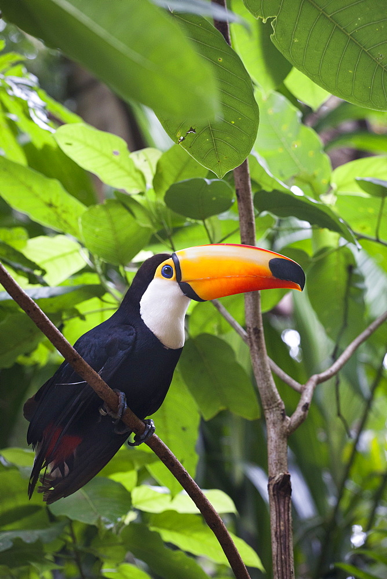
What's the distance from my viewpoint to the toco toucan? About 107.2cm.
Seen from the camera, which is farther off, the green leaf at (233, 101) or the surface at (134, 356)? The surface at (134, 356).
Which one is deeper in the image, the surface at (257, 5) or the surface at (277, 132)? The surface at (277, 132).
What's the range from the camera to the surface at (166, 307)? About 108.3cm.
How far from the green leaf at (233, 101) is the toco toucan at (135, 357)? About 38.8cm.
